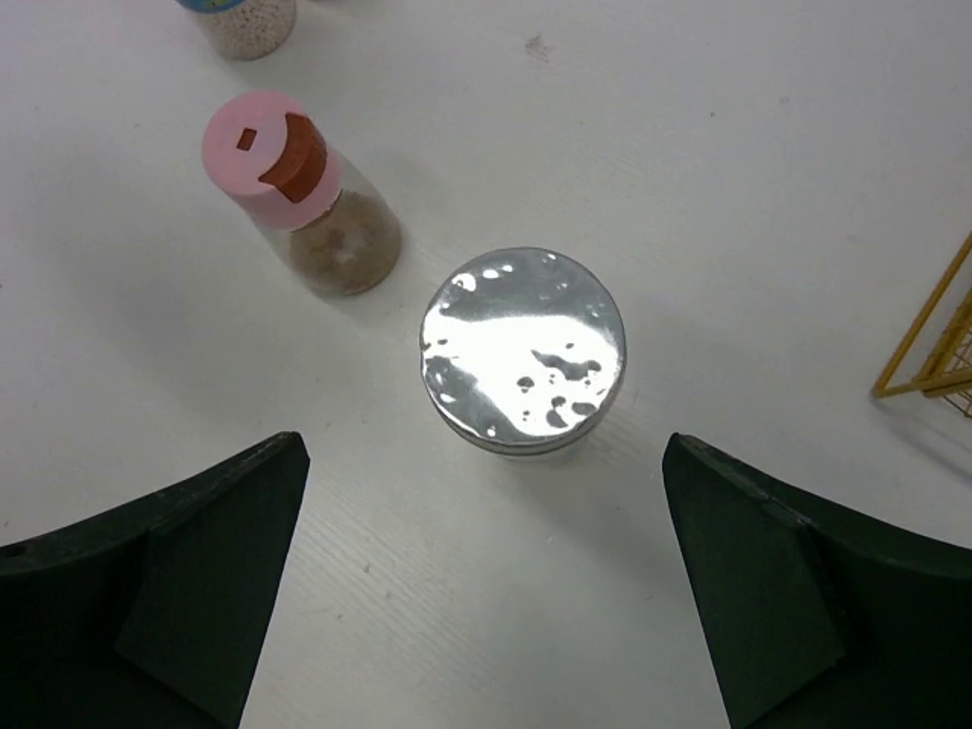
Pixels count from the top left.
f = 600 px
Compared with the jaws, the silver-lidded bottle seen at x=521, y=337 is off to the right.
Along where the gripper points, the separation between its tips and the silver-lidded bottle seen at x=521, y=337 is 0.028 m.
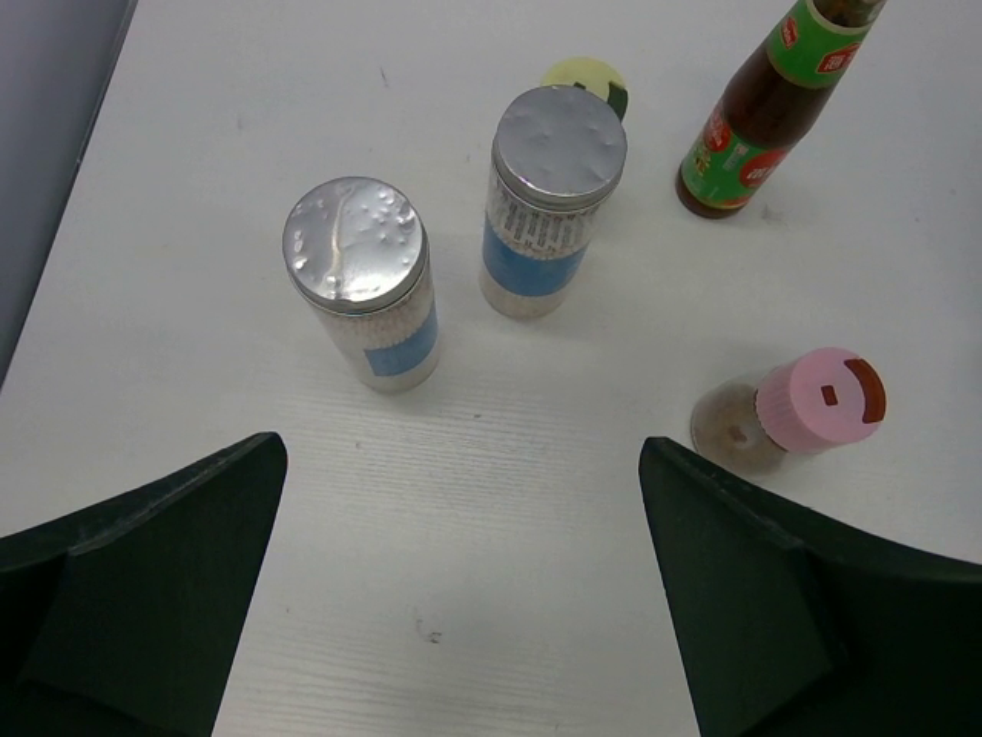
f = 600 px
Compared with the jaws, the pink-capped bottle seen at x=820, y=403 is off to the right.
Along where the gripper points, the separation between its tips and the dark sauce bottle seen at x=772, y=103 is 0.228 m.
